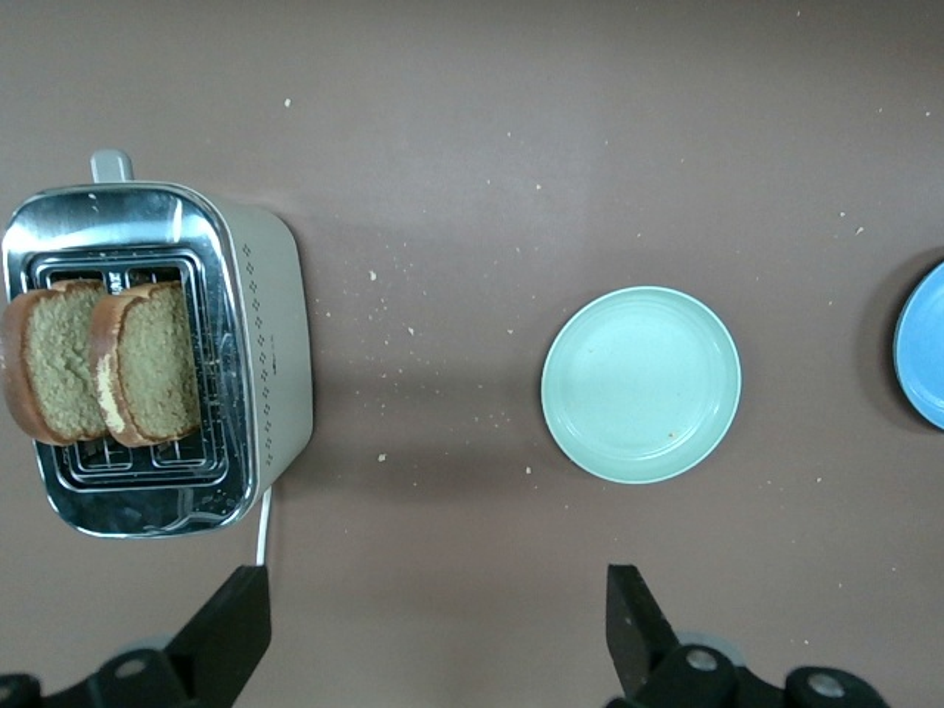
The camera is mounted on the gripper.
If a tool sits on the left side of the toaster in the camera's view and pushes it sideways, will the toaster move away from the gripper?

no

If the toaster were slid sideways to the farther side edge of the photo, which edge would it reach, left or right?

right

